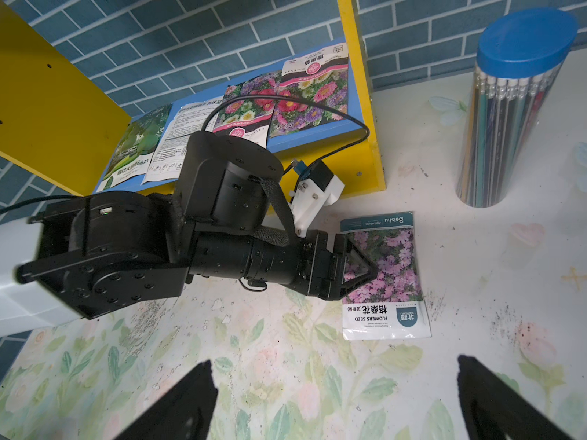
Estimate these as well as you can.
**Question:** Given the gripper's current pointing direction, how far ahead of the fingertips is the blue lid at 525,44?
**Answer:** 0.182m

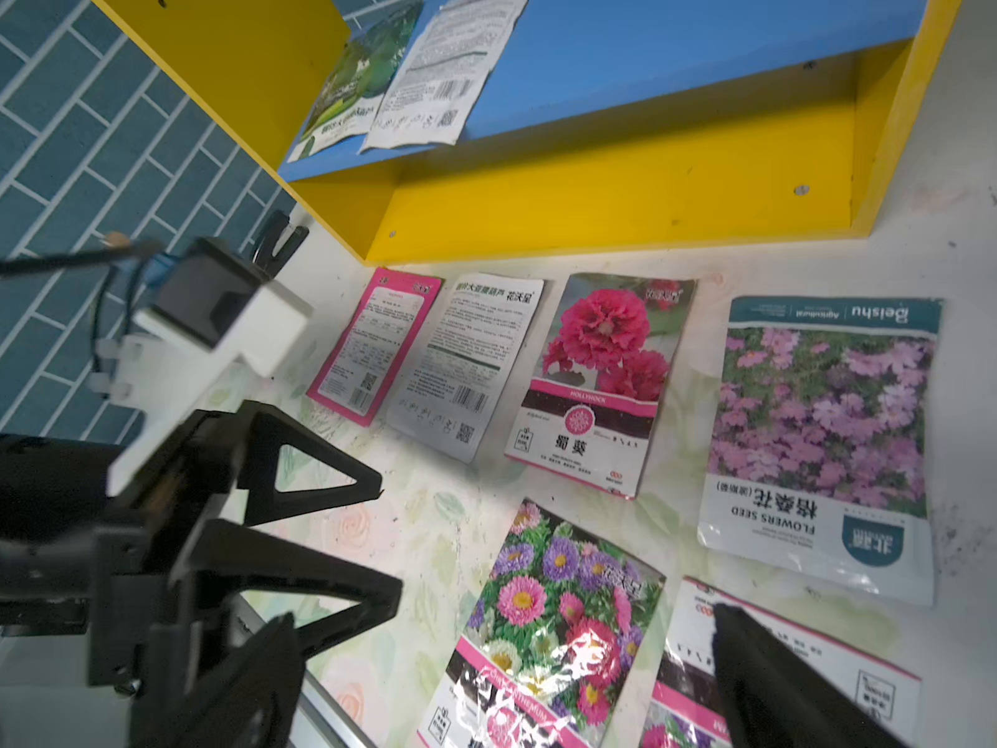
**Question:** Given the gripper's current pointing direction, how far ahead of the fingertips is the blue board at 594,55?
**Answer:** 0.275m

